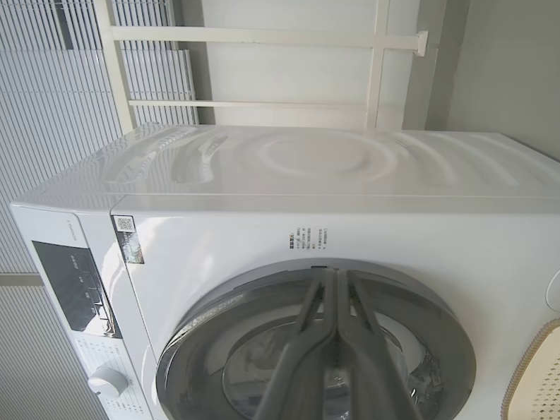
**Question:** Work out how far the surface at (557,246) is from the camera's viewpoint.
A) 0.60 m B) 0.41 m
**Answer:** B)

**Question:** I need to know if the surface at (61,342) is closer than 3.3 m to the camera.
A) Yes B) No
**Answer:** A)

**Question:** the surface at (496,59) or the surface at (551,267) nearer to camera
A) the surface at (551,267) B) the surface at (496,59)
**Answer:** A)

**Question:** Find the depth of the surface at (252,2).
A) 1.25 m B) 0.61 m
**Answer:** A)

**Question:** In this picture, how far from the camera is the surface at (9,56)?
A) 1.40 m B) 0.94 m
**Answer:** A)

